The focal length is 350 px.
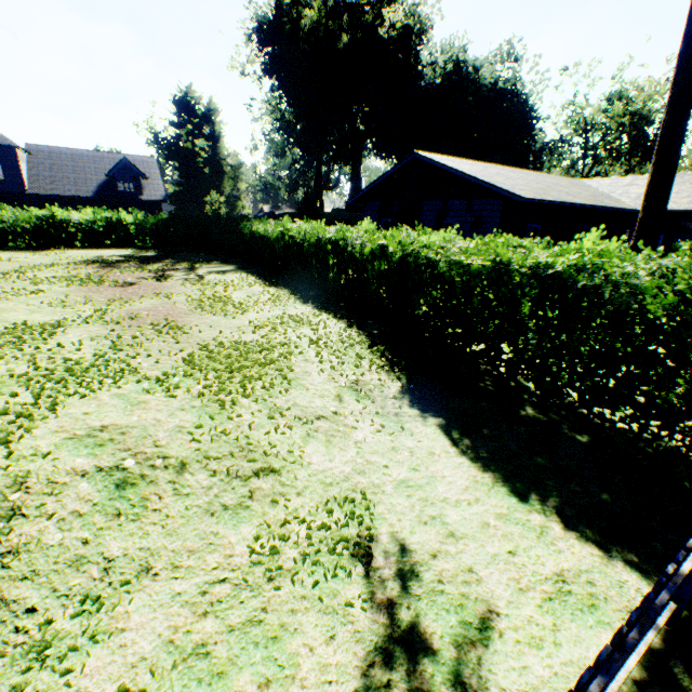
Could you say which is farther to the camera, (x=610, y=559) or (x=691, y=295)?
(x=691, y=295)

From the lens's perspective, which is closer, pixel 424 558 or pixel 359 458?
pixel 424 558

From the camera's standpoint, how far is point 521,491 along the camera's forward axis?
4.84 meters

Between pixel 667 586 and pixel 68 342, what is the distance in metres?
9.54

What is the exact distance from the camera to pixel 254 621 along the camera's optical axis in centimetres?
317

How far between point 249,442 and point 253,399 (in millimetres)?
966

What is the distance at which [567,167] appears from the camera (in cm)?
5600

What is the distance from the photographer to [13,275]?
13.8m

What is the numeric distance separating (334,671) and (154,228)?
29855mm

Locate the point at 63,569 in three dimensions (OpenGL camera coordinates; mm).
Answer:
(-2736, -2160, -3348)

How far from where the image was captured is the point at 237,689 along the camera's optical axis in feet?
8.90

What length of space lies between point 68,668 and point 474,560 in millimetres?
3778

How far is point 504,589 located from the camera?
353 cm

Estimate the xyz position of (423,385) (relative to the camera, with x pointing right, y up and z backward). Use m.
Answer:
(1.65, -0.84, -7.37)

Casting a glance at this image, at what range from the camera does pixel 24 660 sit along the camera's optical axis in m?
2.83

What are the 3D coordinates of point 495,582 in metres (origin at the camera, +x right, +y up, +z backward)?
(1.56, -2.46, -3.60)

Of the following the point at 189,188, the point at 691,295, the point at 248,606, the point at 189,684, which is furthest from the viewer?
the point at 189,188

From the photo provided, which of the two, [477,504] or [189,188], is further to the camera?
[189,188]

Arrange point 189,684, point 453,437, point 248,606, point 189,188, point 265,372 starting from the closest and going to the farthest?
point 189,684 → point 248,606 → point 453,437 → point 265,372 → point 189,188

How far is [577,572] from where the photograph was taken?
3.74 meters

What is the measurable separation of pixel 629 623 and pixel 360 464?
3321 mm

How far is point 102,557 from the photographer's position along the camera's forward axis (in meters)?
3.48

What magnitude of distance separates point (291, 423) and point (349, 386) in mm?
1561
